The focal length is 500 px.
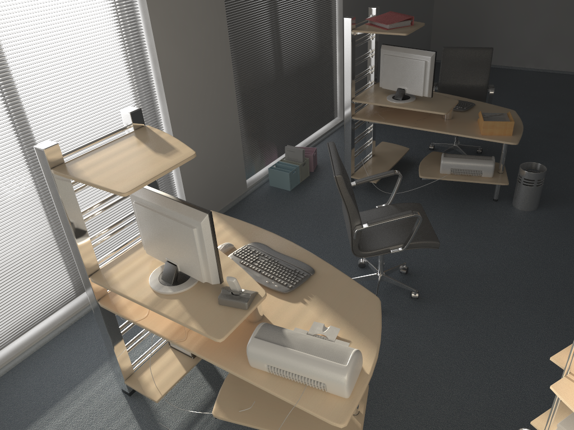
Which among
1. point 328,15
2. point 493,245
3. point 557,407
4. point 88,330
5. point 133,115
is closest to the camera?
point 557,407

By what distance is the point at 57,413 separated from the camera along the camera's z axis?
2.82 meters

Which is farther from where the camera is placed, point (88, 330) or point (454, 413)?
point (88, 330)

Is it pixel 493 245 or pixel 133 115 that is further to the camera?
pixel 493 245

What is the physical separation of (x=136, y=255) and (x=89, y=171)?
0.62 metres

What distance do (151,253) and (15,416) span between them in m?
1.36

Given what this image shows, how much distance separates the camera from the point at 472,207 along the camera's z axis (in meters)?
4.39

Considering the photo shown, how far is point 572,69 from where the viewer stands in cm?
731

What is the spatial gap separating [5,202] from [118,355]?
1139 mm

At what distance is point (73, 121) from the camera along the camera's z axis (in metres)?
3.17

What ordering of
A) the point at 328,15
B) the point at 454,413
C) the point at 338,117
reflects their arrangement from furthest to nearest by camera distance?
the point at 338,117, the point at 328,15, the point at 454,413

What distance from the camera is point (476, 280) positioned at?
3.55 meters

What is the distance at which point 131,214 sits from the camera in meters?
2.59

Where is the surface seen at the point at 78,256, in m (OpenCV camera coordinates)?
(-0.99, 0.20, 2.37)

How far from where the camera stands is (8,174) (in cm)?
291

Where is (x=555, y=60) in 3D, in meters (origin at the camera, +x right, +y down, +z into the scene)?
(3.99, -2.30, 7.37)

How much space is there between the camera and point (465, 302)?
3.37 metres

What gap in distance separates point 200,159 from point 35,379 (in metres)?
2.03

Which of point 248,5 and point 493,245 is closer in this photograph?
point 493,245

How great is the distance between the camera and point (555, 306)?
328 centimetres

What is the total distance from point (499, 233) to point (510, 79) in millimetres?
4202

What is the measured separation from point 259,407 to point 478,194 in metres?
3.07

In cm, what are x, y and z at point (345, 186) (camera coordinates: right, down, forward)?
(33, -16, 285)
